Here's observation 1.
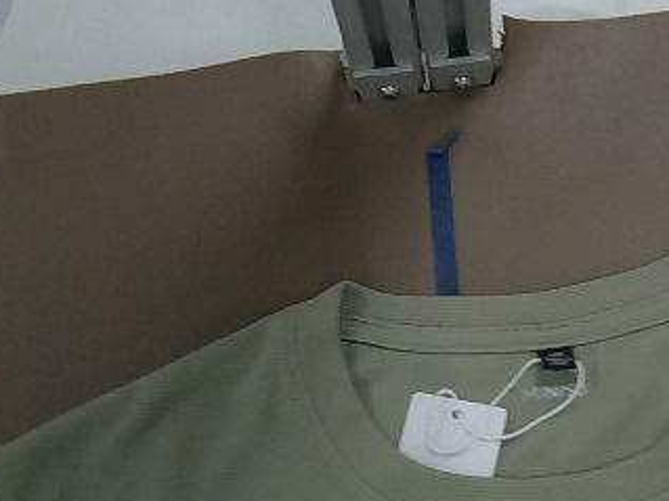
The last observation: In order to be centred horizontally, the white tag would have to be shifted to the left.
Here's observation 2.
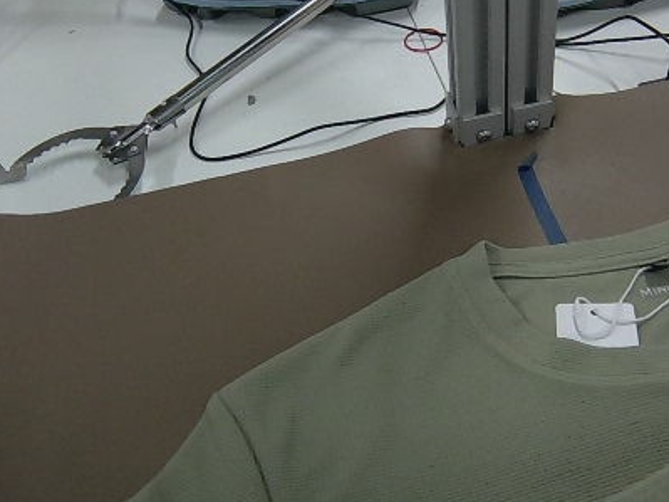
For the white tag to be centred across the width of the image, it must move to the left.
